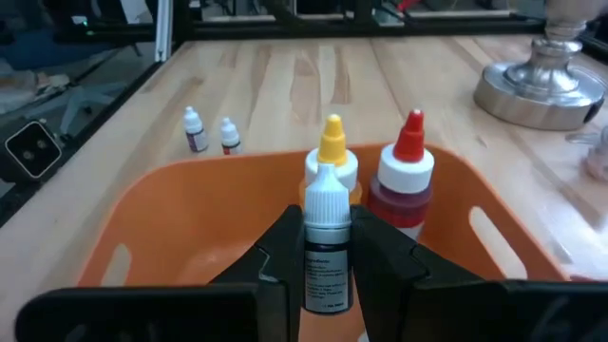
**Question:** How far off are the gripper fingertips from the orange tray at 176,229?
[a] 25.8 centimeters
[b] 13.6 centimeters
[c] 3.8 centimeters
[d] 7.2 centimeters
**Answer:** b

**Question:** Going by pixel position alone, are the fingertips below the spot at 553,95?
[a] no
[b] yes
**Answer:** b

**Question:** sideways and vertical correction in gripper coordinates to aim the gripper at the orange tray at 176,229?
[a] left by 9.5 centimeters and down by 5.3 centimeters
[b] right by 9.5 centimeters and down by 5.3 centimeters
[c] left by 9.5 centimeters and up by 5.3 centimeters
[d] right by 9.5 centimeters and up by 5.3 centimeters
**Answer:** a

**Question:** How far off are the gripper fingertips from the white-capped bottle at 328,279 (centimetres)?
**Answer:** 2.2 centimeters

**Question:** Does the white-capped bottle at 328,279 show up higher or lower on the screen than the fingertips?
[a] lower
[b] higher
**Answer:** a

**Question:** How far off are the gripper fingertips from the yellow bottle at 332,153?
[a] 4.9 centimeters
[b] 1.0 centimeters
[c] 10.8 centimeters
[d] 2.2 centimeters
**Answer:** a

